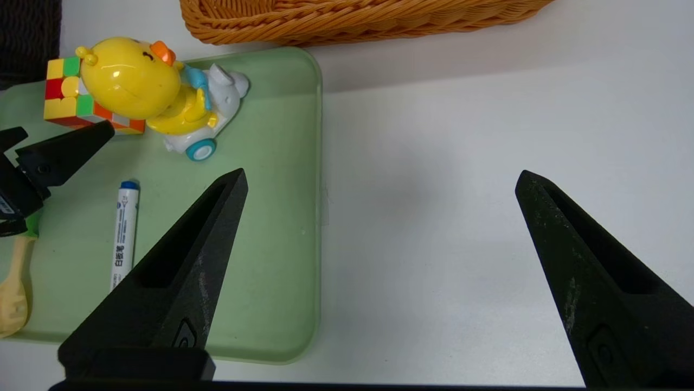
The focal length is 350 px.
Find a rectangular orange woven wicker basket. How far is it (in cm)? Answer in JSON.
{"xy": [285, 22], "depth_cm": 22.6}
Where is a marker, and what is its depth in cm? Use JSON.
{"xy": [128, 191], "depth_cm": 32.3}
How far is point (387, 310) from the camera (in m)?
0.270
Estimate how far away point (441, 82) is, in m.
0.291
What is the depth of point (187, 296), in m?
0.080
